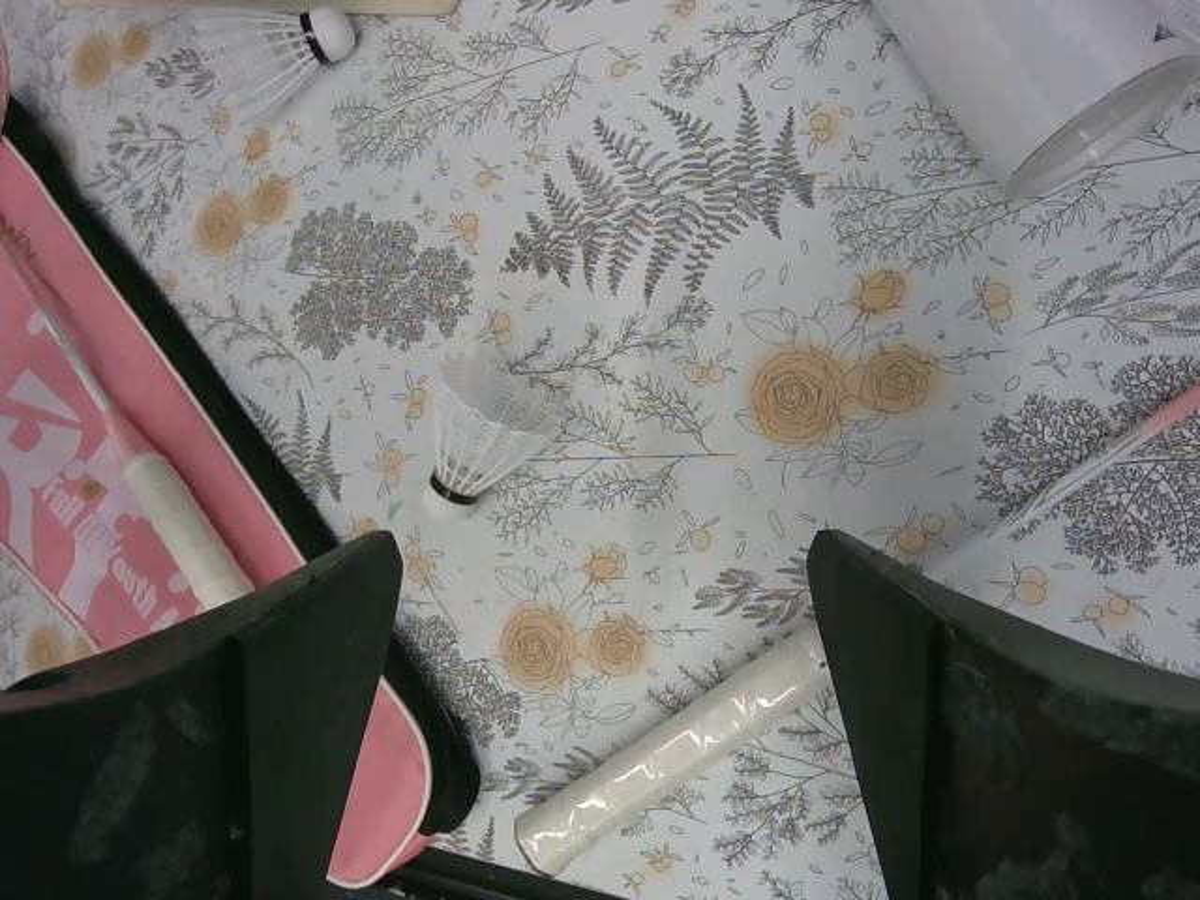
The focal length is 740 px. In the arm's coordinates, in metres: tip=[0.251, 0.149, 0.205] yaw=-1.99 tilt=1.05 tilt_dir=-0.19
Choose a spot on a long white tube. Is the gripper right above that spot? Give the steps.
Long white tube: at (773, 685)
Going straight down, the gripper lands at: (767, 552)
Error right in the image ≈ 0.004 m
Error up in the image ≈ -0.054 m
Image right, in the arm's axes = (cos(yaw), sin(yaw)) = (cos(-1.99), sin(-1.99)) = (-0.407, -0.913)
Image up, in the arm's axes = (-sin(yaw), cos(yaw)) = (0.913, -0.407)
Move = error right × image right + error up × image up = 0.004 × (-0.407, -0.913) + (-0.054) × (0.913, -0.407) = (-0.051, 0.018) m
New position = tip + move = (0.251, 0.149) + (-0.051, 0.018) = (0.200, 0.167) m
Distance to move = √((-0.051)² + 0.018²) = 0.054 m
Lined up (within 0.02 m)? 0.054 ≥ 0.02, so no
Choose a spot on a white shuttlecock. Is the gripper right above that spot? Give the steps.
White shuttlecock: at (265, 55)
Going straight down, the gripper lands at: (767, 552)
Error right in the image ≈ -0.252 m
Error up in the image ≈ 0.274 m
Image right, in the arm's axes = (cos(yaw), sin(yaw)) = (cos(-1.99), sin(-1.99)) = (-0.407, -0.913)
Image up, in the arm's axes = (-sin(yaw), cos(yaw)) = (0.913, -0.407)
Move = error right × image right + error up × image up = -0.252 × (-0.407, -0.913) + 0.274 × (0.913, -0.407) = (0.353, 0.119) m
New position = tip + move = (0.251, 0.149) + (0.353, 0.119) = (0.604, 0.268) m
Distance to move = √(0.353² + 0.119²) = 0.373 m
Lined up (within 0.02 m)? 0.373 ≥ 0.02, so no
